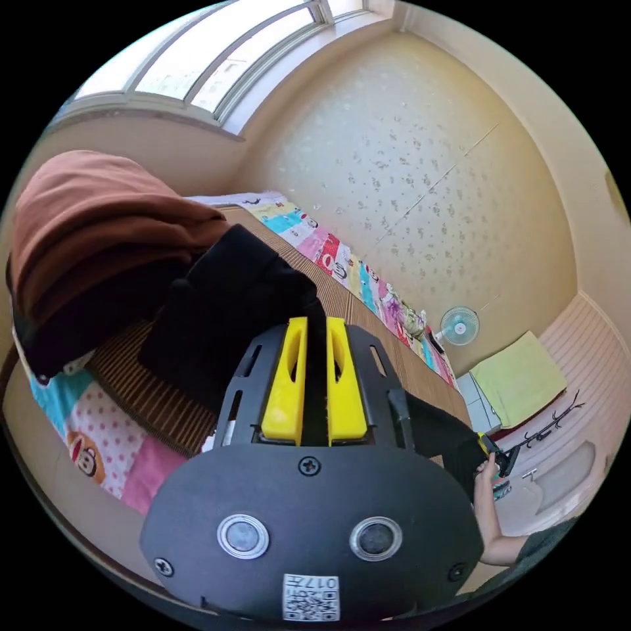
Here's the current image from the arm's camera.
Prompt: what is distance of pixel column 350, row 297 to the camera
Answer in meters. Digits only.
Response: 0.826

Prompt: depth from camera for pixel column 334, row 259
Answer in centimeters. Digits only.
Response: 102.5

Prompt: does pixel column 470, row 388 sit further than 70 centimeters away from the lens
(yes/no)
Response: yes

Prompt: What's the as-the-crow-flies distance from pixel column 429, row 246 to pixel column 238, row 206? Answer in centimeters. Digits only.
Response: 135.2

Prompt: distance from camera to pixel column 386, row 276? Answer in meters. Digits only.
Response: 1.455

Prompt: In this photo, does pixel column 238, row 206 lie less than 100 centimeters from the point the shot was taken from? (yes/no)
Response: yes

